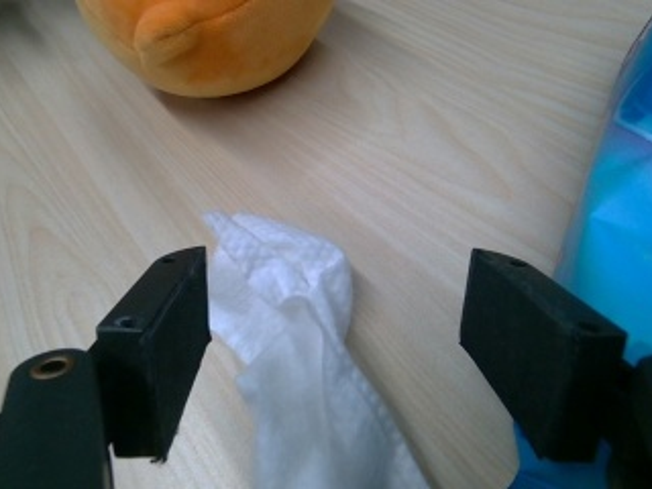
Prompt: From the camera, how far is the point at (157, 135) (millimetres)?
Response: Approx. 235 millimetres.

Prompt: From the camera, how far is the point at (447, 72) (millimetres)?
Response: Approx. 235 millimetres.

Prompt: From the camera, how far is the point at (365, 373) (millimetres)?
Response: Approx. 152 millimetres.

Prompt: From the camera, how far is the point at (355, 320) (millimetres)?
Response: Approx. 163 millimetres.

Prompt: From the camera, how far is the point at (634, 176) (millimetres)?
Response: Approx. 117 millimetres.

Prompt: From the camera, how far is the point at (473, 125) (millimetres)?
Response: Approx. 211 millimetres.

